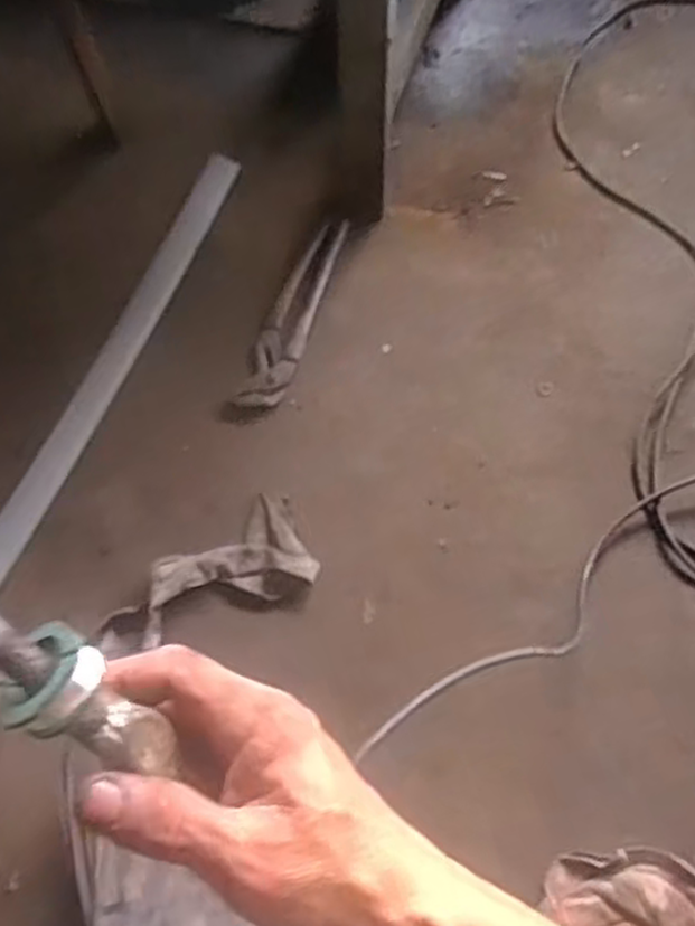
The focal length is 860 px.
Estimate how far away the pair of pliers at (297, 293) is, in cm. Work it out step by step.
Edges: (337, 221), (251, 413)
True size across the line of sight ≈ 21.6 cm
Size in pixels = √((337 - 251)² + (413 - 221)²) = 210 px
Depth = focal length × true size / size in pixels = 860 × 21.6 / 210 = 88.5 cm
